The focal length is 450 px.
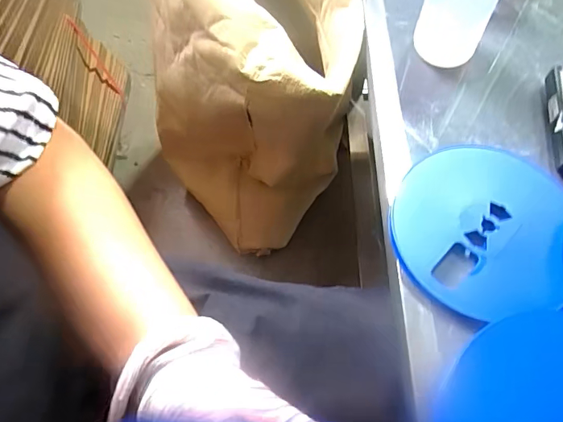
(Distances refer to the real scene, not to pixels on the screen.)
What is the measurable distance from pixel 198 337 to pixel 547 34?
1.783 feet

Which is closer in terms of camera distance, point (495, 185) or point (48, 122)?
point (48, 122)

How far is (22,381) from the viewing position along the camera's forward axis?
23.8 cm

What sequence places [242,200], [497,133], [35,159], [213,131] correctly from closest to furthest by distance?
1. [35,159]
2. [497,133]
3. [213,131]
4. [242,200]

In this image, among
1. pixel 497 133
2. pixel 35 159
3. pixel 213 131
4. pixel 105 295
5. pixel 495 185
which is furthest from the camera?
pixel 213 131

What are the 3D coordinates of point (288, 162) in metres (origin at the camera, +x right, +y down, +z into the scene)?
(0.012, -0.073, 0.678)

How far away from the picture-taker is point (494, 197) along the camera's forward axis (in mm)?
403

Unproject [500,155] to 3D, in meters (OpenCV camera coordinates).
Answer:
(0.216, -0.054, 0.428)

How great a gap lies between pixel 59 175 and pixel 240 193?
0.56 m

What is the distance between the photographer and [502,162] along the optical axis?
1.393 feet

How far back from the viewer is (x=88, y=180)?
0.29m

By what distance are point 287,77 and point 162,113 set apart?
32.3cm

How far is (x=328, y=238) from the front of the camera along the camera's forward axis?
932 millimetres

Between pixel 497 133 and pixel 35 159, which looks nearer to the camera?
pixel 35 159

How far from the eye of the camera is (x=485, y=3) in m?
0.43

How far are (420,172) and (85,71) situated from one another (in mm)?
770

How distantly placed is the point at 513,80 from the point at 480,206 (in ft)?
0.61

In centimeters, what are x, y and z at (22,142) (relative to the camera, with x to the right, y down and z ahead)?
(-15.4, -4.1, 28.3)

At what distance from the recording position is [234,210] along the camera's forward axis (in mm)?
859

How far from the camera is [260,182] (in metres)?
0.81

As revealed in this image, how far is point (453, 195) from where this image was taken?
40.8cm

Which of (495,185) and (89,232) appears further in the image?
(495,185)

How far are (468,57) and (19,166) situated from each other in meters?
0.44
